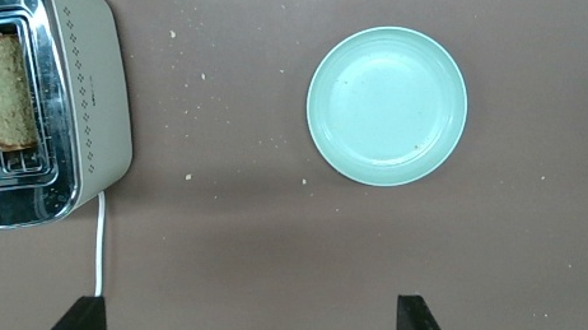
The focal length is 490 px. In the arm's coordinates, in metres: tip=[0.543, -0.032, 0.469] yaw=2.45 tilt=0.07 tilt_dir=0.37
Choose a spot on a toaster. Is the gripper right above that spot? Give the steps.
Toaster: at (60, 21)
Spot straight below the gripper: (288, 112)
Gap right in the image ≈ -0.209 m
Gap up in the image ≈ 0.113 m
Image right, in the arm's axes = (cos(yaw), sin(yaw)) = (cos(2.45), sin(2.45)) = (-0.770, 0.638)
Image up, in the arm's axes = (-sin(yaw), cos(yaw)) = (-0.638, -0.770)
Move = gap right × image right + gap up × image up = -0.209 × (-0.770, 0.638) + 0.113 × (-0.638, -0.770) = (0.089, -0.220) m
Target = tip + move = (0.543, -0.032) + (0.089, -0.220) = (0.632, -0.252) m
Length of the move = √(0.089² + (-0.220)²) = 0.237 m
Lined up (within 0.02 m)? 0.237 ≥ 0.02, so no
